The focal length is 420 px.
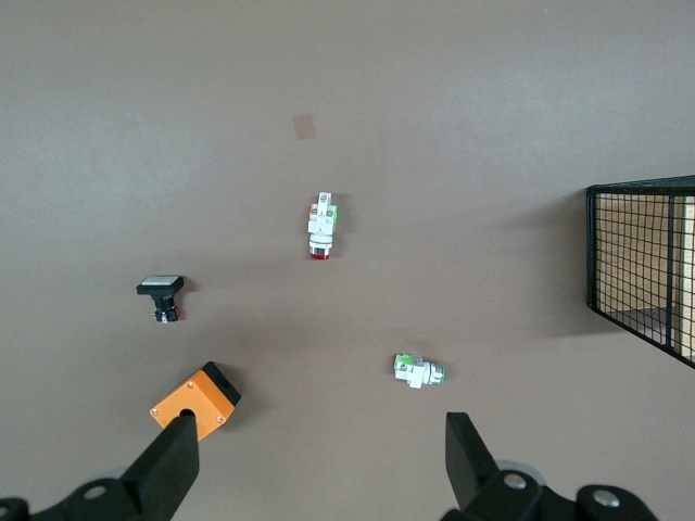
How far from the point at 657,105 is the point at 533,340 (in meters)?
0.320

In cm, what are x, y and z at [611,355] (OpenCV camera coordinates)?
(34.9, 12.1, 55.7)

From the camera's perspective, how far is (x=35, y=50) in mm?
529

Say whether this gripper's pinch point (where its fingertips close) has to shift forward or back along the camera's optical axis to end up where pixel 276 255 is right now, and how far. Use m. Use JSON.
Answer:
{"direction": "forward", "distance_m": 0.398}

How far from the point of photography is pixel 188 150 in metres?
0.542

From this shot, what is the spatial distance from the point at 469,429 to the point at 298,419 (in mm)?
514

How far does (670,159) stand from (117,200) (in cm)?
70.4

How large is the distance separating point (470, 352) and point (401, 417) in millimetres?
136

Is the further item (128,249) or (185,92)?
(128,249)

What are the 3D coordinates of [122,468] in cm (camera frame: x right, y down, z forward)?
(-35.2, 31.3, 64.2)

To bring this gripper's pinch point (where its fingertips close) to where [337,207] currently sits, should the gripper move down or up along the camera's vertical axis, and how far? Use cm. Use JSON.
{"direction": "up", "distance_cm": 13.6}

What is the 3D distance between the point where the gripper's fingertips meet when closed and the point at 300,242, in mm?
407

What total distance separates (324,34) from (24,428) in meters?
0.718

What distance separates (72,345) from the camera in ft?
1.992

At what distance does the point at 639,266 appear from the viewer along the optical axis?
0.465 meters

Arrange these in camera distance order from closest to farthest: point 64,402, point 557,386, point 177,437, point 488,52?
1. point 177,437
2. point 488,52
3. point 557,386
4. point 64,402

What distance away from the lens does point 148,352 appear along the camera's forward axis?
601 mm

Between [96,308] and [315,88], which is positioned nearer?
[315,88]

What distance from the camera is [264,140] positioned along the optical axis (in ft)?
1.750

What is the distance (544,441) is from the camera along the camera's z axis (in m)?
0.588

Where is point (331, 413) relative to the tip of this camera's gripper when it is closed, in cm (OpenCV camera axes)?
(-1.7, 14.9, 43.7)

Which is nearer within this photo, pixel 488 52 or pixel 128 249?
pixel 488 52

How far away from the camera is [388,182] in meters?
0.534

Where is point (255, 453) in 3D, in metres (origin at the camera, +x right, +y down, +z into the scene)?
(-0.141, 0.279, 0.621)

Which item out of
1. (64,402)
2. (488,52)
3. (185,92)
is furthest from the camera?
(64,402)

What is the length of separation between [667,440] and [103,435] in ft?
2.668

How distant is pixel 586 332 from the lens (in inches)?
21.80
